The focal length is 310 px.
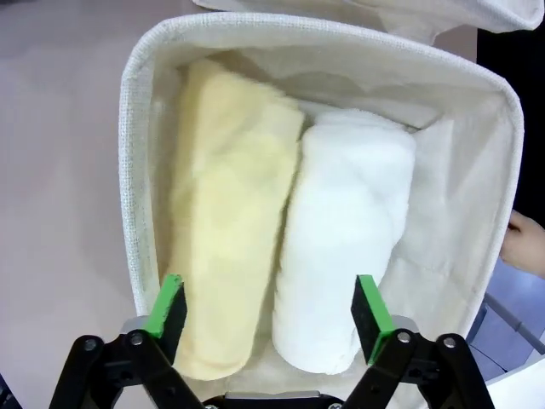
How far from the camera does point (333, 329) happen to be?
0.219 metres

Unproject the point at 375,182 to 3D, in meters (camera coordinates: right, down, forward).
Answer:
(0.063, -0.017, 0.181)

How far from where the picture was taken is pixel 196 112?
159 millimetres

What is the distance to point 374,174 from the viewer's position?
0.583 ft

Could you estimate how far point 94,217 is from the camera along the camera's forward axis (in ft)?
0.789

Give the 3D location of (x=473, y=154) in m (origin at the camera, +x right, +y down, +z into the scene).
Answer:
(0.140, -0.039, 0.182)

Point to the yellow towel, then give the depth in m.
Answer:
(226, 221), 0.179 m

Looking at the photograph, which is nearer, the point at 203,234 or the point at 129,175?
the point at 129,175

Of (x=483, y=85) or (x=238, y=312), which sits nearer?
(x=483, y=85)

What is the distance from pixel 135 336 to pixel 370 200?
0.150 meters

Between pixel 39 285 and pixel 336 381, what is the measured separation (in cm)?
31.3

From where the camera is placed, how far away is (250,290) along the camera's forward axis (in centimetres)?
20.0

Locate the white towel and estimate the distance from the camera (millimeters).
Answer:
(345, 256), 196 millimeters

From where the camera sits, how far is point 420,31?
21.7cm

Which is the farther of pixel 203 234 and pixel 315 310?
pixel 315 310

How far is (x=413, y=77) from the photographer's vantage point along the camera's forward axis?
0.162 meters

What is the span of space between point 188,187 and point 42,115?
0.559 ft

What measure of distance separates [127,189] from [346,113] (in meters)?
0.143

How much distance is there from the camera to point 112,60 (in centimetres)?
20.2
